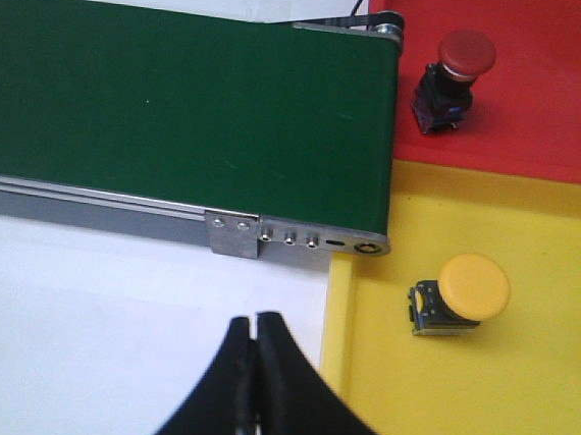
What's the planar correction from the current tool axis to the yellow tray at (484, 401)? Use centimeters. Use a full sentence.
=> Aiming the tool tip at the yellow tray at (484, 401) without moving forward requires 14.5 cm to the right and 15.3 cm down.
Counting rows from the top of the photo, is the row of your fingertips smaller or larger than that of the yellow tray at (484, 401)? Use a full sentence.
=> The row number is smaller for the fingertips.
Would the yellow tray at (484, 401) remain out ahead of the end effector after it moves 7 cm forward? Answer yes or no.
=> yes
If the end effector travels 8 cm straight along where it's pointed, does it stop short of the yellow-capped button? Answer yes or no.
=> yes
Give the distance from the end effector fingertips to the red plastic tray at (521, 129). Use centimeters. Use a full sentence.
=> The distance separating the red plastic tray at (521, 129) from the fingertips is 37.4 cm.
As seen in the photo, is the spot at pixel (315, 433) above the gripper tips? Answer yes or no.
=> No.
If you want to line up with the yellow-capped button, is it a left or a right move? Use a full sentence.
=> To line up with the yellow-capped button, the gripper must shift right.
